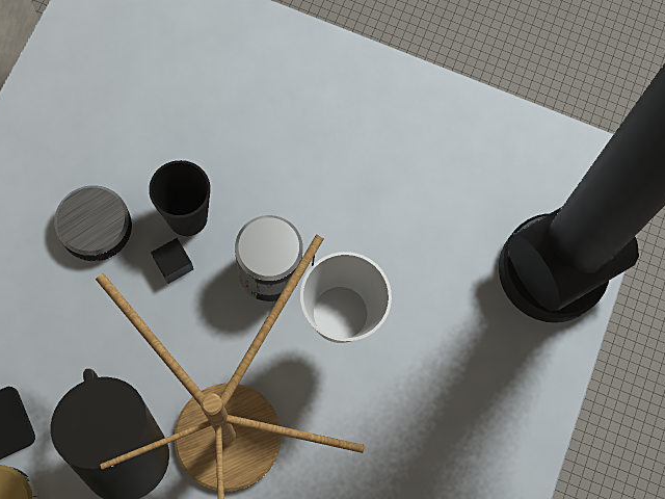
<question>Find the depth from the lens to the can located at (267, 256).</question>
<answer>107 centimeters</answer>
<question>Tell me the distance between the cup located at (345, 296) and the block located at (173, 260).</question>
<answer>22 centimeters</answer>
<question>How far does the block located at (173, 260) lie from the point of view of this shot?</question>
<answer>114 centimeters</answer>
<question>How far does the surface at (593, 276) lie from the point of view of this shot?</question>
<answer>107 centimeters</answer>
